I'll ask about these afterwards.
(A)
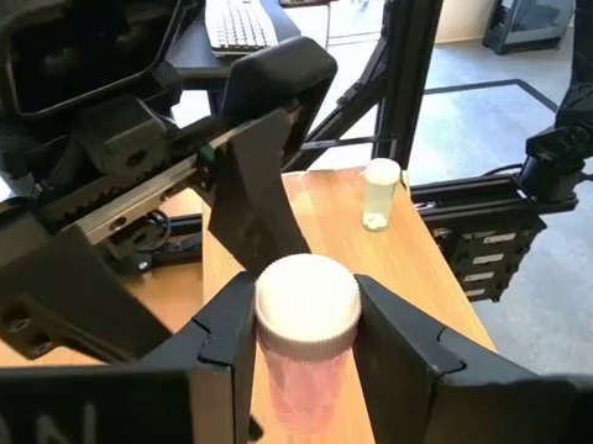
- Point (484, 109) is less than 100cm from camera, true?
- no
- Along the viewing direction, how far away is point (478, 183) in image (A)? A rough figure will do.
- roughly 60cm
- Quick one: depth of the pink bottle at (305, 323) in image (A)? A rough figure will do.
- roughly 9cm
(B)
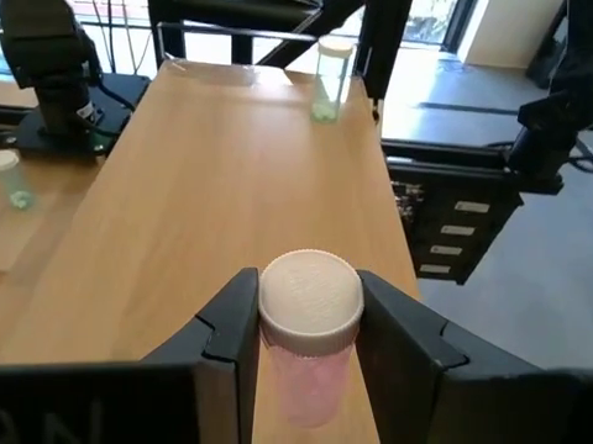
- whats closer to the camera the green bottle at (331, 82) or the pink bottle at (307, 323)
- the pink bottle
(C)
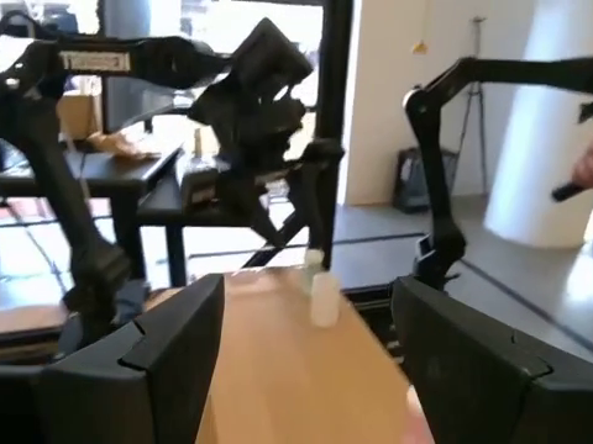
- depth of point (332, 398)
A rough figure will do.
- roughly 39cm
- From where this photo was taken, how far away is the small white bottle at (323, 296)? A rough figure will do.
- roughly 47cm
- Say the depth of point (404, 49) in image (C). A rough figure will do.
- roughly 337cm
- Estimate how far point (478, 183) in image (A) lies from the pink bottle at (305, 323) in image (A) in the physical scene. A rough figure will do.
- roughly 58cm
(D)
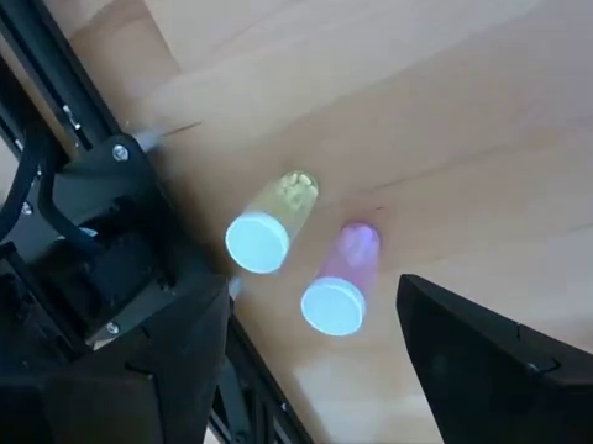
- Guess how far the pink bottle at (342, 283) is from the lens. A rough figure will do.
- roughly 17cm
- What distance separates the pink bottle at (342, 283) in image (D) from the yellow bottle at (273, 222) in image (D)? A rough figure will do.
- roughly 4cm
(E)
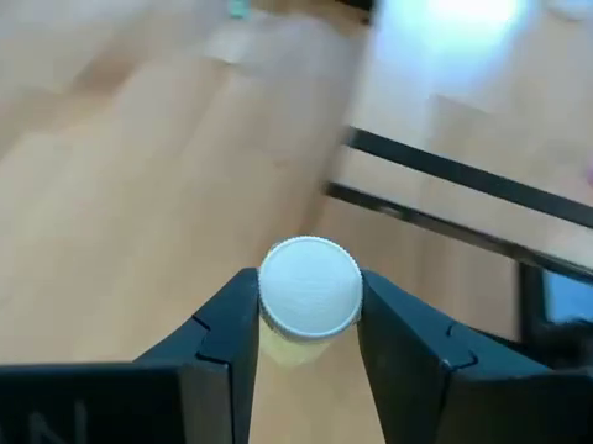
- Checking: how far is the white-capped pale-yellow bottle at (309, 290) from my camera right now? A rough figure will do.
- roughly 10cm
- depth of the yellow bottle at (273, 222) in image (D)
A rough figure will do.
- roughly 16cm
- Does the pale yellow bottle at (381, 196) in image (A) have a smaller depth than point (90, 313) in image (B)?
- no
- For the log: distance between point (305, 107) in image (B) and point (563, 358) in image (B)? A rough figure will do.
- roughly 144cm
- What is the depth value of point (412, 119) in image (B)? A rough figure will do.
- roughly 239cm
